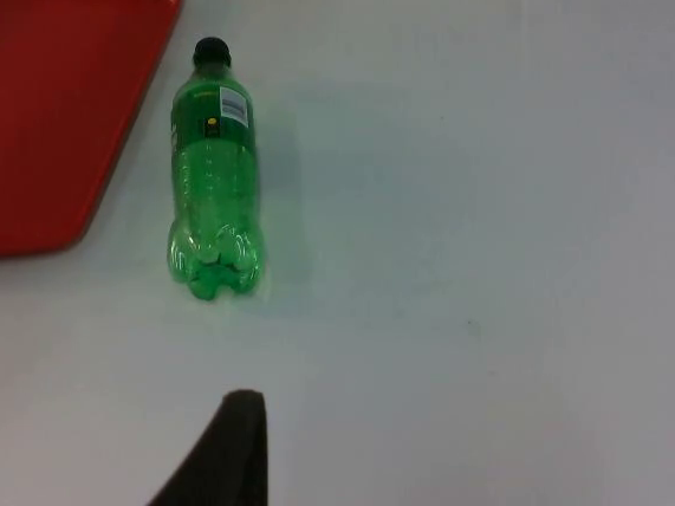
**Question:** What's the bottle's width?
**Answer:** 0.058m

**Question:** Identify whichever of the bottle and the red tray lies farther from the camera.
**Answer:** the red tray

